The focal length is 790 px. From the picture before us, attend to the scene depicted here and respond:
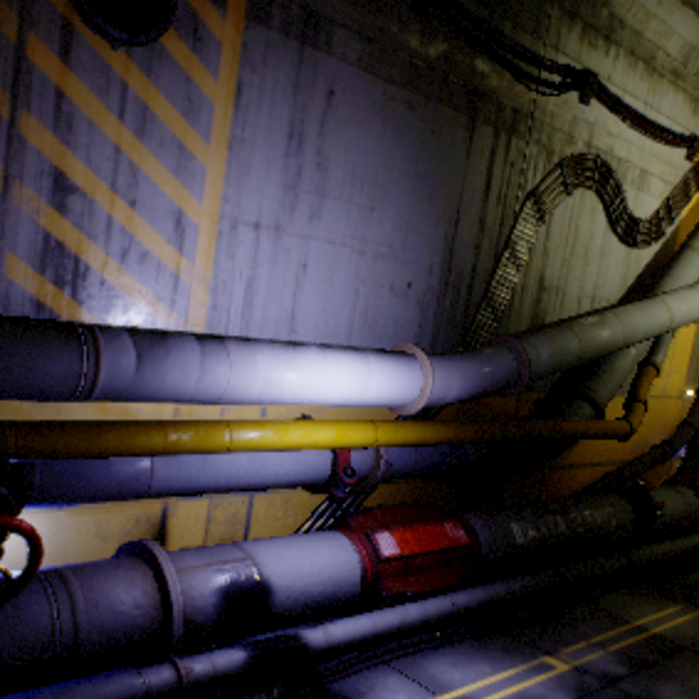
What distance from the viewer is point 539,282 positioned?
32.2 ft

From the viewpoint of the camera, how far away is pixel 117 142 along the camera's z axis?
6.03 m

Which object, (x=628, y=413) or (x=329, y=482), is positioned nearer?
(x=329, y=482)

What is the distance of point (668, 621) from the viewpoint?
799 centimetres

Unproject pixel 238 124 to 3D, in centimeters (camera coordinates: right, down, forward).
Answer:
(-89, -183, 667)

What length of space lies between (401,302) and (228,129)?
2.58 metres

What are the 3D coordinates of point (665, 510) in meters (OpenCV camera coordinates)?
(4.38, 2.23, 10.56)

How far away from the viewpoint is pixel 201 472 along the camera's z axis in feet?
19.9

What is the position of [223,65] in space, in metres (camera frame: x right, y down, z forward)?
(-0.98, -2.24, 6.51)

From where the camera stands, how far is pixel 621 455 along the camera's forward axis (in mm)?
11991

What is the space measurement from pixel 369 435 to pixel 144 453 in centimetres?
205

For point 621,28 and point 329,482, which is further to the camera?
point 621,28

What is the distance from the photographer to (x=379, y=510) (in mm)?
7404

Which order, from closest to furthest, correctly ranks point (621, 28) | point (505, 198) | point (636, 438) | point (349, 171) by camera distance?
point (349, 171)
point (505, 198)
point (621, 28)
point (636, 438)

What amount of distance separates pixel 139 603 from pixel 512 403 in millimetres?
5804

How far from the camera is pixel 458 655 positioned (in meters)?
6.52

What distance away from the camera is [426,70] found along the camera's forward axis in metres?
7.96

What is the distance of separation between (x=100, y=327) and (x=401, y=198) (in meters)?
3.88

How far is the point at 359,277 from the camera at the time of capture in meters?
7.81

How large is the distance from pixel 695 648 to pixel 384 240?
5.04 meters

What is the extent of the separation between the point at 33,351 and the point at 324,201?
11.3 ft

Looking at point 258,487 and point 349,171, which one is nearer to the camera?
point 258,487

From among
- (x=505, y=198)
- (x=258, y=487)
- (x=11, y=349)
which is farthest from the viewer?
(x=505, y=198)
